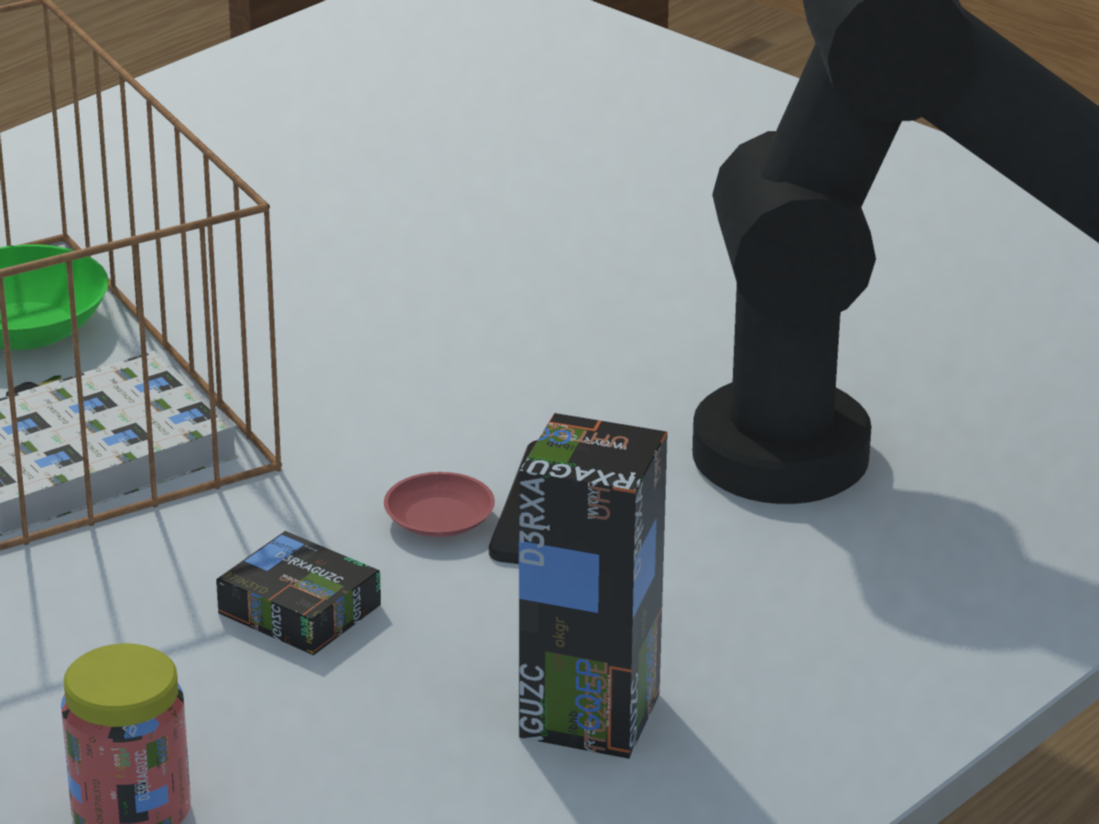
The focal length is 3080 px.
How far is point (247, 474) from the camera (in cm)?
218.3
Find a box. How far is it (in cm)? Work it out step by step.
Position in the image: (299, 592)
Endpoints: (235, 565), (361, 619)
Size in pixels = √((361 - 235)² + (619 - 565)²) = 137 px
Physical size ≈ 9.2 cm
Distance from the camera = focal length × physical size / size in pixels = 3080 × 9.2 / 137 = 206.8 cm
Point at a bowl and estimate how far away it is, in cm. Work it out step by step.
Position in the image: (439, 504)
Endpoints: (384, 504), (494, 504)
Size in pixels = 494 - 384 = 110 px
Physical size ≈ 7.6 cm
Distance from the camera = focal length × physical size / size in pixels = 3080 × 7.6 / 110 = 212.8 cm
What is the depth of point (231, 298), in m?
2.413
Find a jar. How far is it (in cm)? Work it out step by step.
Position in the image: (125, 737)
Endpoints: (64, 739), (185, 731)
Size in pixels = √((185 - 64)² + (739 - 731)²) = 121 px
Physical size ≈ 7.0 cm
Distance from the camera = focal length × physical size / size in pixels = 3080 × 7.0 / 121 = 178.2 cm
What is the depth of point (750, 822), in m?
1.861
